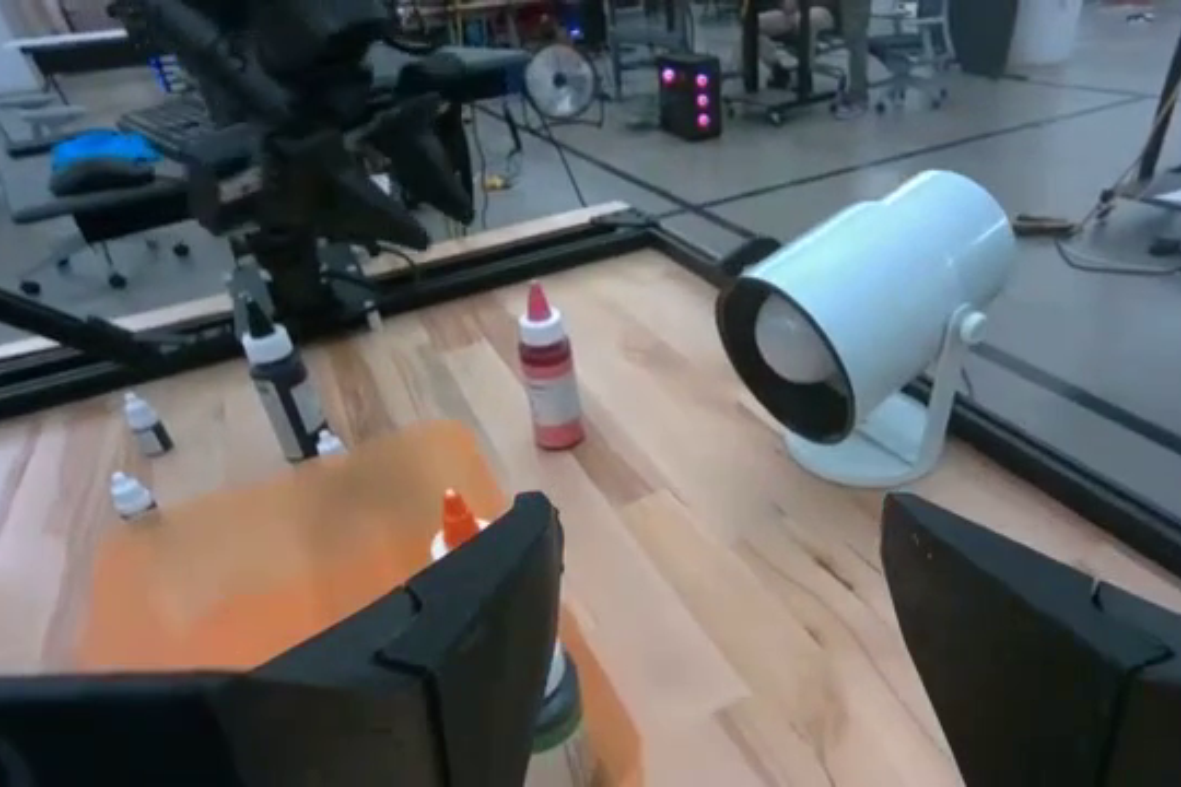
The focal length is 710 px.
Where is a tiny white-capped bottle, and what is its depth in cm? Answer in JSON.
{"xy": [141, 416], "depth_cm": 51.3}
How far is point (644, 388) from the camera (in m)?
0.559
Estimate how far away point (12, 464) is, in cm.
52.9
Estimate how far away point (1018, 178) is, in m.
3.437
